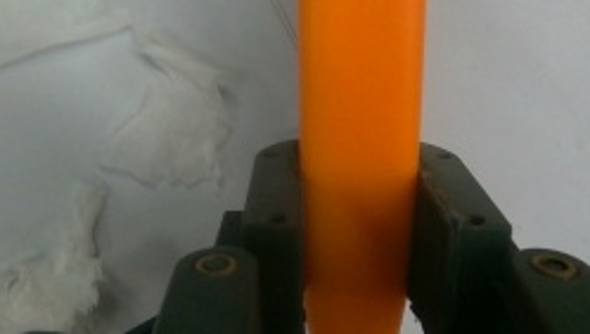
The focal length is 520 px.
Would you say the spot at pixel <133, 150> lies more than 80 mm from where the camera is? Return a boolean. True
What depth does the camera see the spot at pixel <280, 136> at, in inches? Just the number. 6.6
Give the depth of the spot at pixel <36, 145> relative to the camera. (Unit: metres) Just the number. 0.159
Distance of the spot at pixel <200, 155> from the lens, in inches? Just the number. 6.5
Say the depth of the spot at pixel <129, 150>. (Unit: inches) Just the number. 6.4
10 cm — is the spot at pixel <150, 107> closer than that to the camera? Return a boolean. False
